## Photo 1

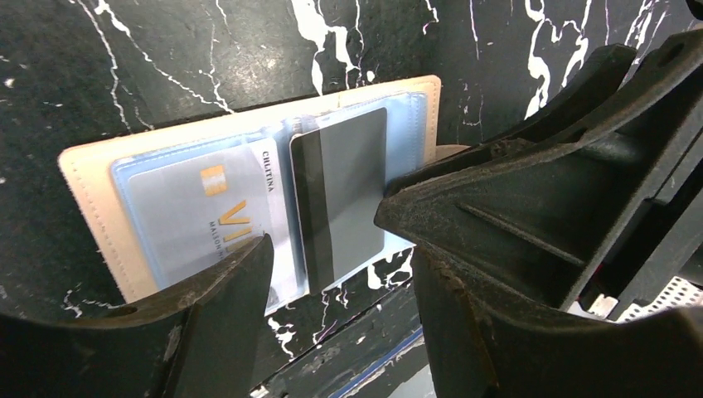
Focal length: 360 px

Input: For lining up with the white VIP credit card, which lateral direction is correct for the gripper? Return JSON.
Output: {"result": "left"}
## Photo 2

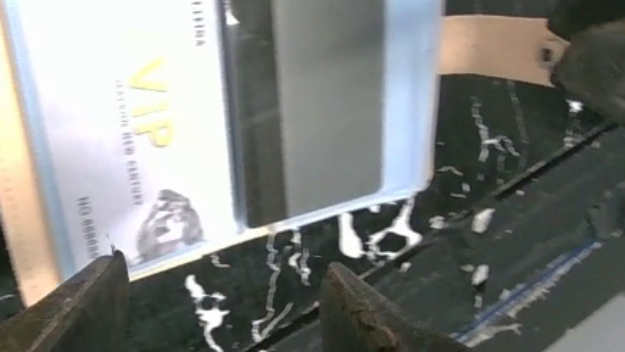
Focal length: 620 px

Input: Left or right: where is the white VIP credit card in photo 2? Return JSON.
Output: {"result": "left"}
